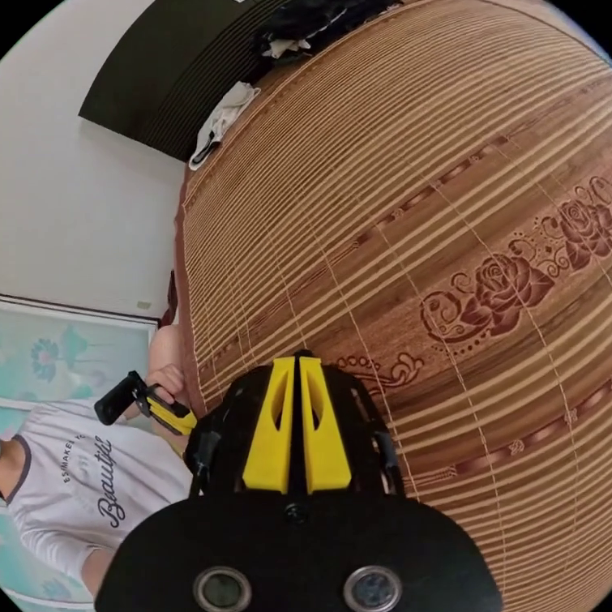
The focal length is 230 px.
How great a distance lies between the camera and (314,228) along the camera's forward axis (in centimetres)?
32.0

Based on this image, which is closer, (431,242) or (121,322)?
(431,242)

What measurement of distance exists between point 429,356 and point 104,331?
3.014 meters

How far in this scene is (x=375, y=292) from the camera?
0.242m

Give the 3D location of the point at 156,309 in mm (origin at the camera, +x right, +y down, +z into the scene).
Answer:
(-1757, -3, 2345)

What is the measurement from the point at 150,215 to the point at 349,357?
184.9 centimetres

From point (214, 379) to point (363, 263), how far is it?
13.33 inches

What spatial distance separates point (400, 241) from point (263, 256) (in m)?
0.226

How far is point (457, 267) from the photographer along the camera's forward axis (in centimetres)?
19.1

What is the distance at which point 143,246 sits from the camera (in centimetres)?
161.1

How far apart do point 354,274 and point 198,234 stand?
503 millimetres

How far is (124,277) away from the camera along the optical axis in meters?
1.782

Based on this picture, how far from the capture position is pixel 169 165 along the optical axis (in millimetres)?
1181

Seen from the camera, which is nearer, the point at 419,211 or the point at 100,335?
the point at 419,211

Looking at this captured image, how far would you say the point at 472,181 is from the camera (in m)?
0.189

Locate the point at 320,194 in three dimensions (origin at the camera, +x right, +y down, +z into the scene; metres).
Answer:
(0.022, -0.169, 0.326)

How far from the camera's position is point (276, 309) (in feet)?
1.087

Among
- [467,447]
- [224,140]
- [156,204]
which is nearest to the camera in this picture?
[467,447]

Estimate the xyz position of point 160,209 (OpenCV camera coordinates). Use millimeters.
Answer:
(-1063, -741, 1419)

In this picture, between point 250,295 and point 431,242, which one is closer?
point 431,242

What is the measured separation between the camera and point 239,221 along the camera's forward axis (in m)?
0.458

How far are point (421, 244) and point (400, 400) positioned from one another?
0.159 meters

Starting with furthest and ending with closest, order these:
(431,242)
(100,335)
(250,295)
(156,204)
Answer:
(100,335)
(156,204)
(250,295)
(431,242)
